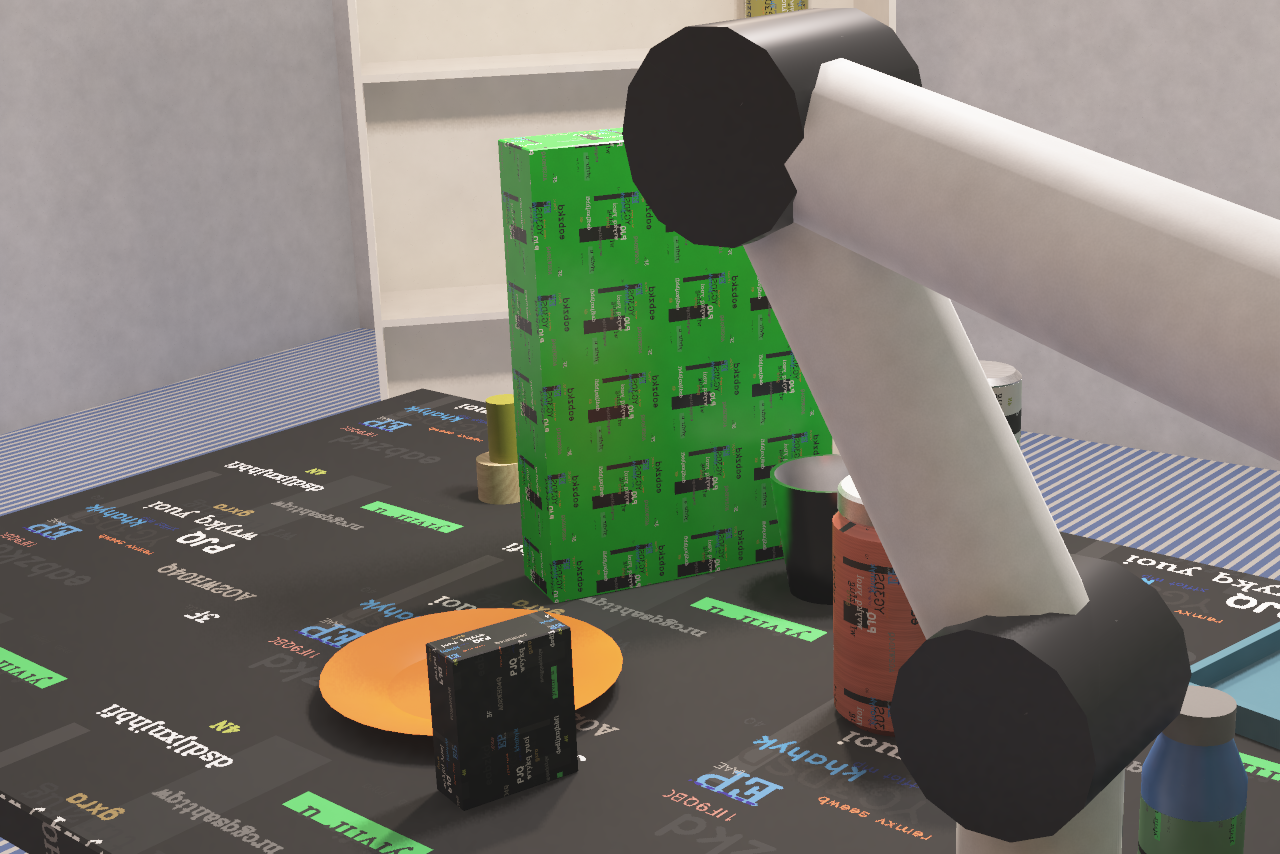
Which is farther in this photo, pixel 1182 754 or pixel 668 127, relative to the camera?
pixel 1182 754

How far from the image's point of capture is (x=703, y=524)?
118.1 centimetres

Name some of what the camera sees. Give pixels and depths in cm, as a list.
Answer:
- box [502, 708]: 89.6 cm

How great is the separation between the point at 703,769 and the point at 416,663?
0.706ft

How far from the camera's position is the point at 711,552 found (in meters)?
1.189

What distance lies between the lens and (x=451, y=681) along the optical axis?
0.878 m

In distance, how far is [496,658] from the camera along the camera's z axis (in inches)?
34.94

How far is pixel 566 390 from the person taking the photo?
1.117m

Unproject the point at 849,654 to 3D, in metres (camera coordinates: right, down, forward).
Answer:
(0.111, 0.121, 0.953)

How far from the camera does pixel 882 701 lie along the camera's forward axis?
947 mm

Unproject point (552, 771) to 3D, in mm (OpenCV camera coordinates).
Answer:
(-45, 177, 923)

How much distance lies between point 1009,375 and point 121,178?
3.644 metres

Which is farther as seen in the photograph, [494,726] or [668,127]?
[494,726]

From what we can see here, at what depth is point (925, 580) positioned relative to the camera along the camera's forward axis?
0.676 m

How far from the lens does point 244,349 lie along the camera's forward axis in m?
4.799

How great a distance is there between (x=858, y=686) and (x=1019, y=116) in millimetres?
2999

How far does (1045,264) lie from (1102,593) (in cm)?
18.3

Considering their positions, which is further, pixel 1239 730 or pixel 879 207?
pixel 1239 730
